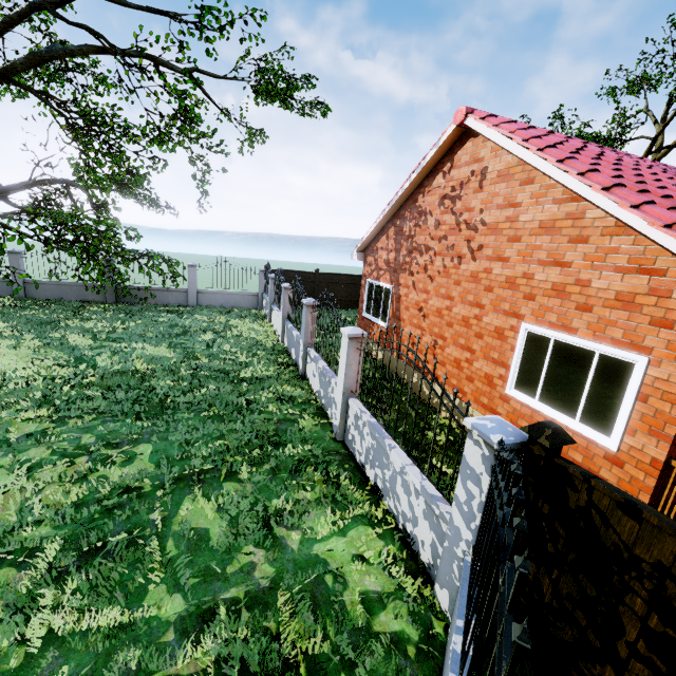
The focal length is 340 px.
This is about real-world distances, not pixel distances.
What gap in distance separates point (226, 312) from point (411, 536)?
15.9 meters

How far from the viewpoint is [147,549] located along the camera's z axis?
13.8 feet

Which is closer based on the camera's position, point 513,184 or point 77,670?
point 77,670

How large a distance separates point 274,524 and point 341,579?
46.8 inches

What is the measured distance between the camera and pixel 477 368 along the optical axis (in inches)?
287

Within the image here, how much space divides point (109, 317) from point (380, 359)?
37.6 ft

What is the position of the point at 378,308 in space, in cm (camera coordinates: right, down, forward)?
(141, -101, 1173)

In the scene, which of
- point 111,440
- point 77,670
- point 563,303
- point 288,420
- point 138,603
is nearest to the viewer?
point 77,670

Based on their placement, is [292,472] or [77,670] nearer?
[77,670]

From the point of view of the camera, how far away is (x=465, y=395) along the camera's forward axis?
7.65 m

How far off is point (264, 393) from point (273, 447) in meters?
2.42

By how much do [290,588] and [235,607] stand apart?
65cm

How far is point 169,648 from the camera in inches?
132

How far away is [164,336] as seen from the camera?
12.5m

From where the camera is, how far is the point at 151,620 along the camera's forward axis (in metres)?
3.55

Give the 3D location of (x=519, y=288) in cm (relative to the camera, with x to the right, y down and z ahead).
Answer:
(337, -92, 630)

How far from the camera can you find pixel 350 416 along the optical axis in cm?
675

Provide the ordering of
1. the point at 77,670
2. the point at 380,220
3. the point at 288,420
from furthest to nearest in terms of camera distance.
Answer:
the point at 380,220
the point at 288,420
the point at 77,670

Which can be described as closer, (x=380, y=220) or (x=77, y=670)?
(x=77, y=670)

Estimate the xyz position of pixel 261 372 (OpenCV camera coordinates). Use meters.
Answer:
(-2.29, 1.03, 10.09)

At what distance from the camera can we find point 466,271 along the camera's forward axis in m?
7.62

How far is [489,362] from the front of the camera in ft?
22.9

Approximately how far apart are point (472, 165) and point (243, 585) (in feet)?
28.1
